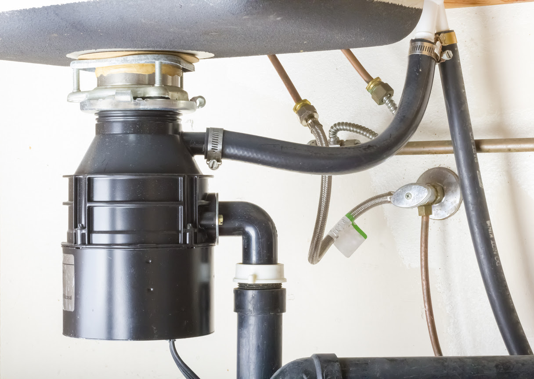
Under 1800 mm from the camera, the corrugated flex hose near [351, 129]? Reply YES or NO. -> YES
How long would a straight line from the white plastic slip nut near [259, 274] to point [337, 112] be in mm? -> 350 mm
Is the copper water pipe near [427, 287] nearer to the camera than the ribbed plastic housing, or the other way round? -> the ribbed plastic housing
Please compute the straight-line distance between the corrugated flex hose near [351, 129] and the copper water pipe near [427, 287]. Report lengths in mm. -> 232 mm
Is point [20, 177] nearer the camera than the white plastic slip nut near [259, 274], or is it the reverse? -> the white plastic slip nut near [259, 274]
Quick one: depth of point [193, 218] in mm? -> 820 mm
